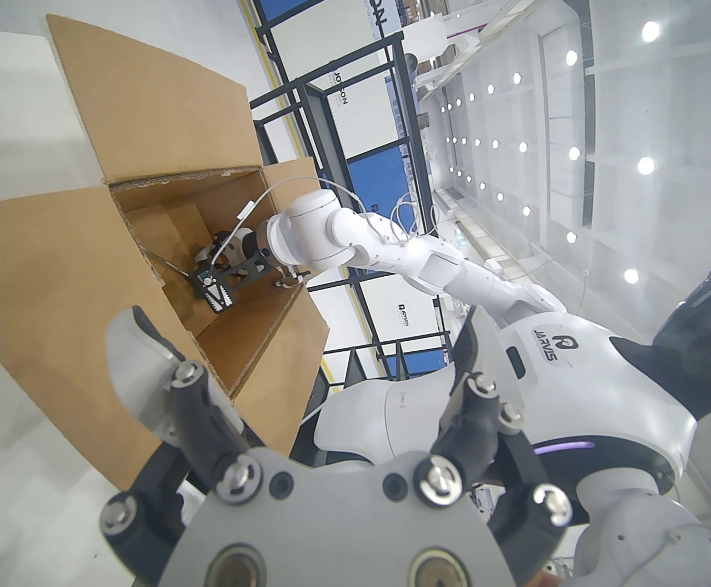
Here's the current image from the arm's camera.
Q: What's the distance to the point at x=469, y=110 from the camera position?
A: Looking through the camera, the point at x=469, y=110 is about 5.301 meters away.
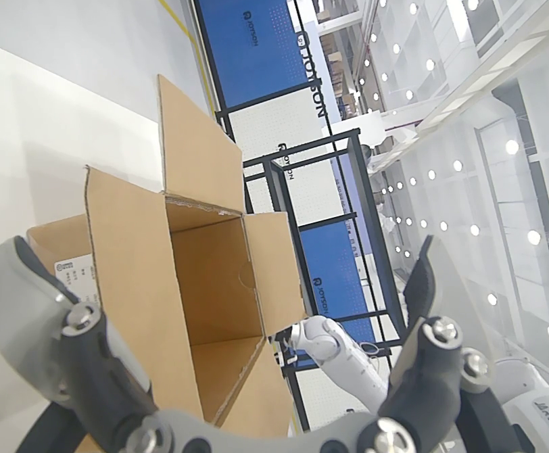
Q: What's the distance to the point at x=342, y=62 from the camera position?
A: Looking through the camera, the point at x=342, y=62 is about 5.723 meters away.
